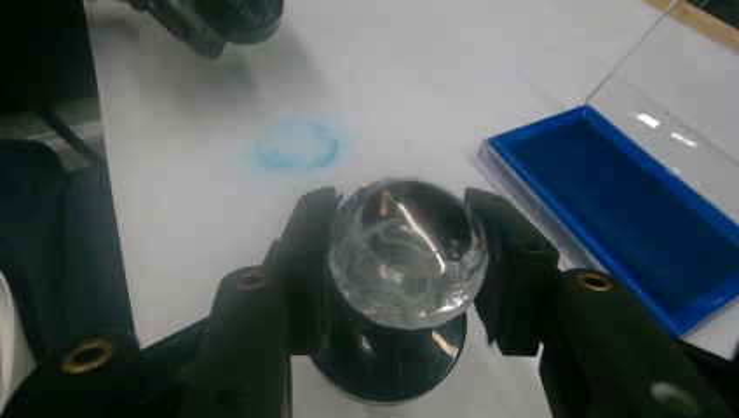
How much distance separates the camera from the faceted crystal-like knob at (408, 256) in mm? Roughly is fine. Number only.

84

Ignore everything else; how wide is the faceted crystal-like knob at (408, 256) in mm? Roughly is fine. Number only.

35

